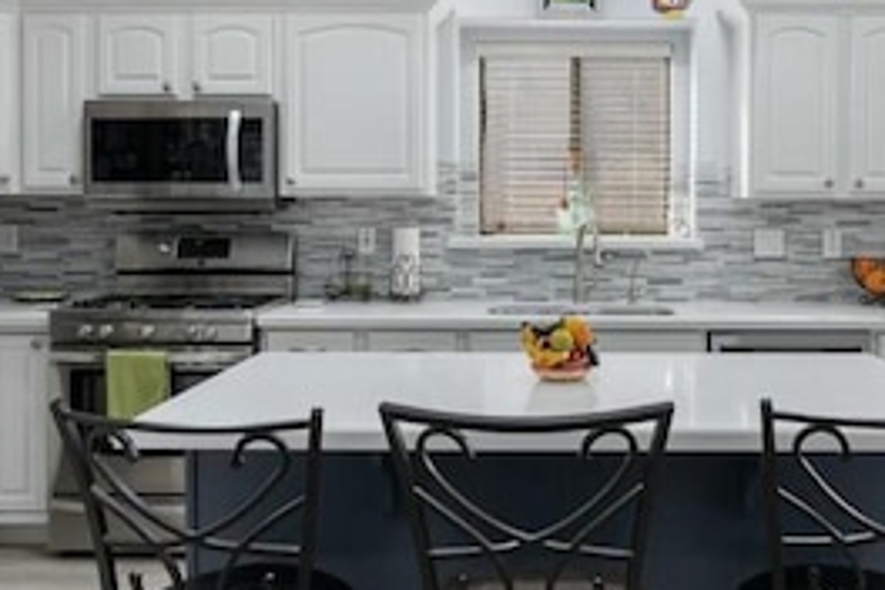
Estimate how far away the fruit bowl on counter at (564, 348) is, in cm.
256.8
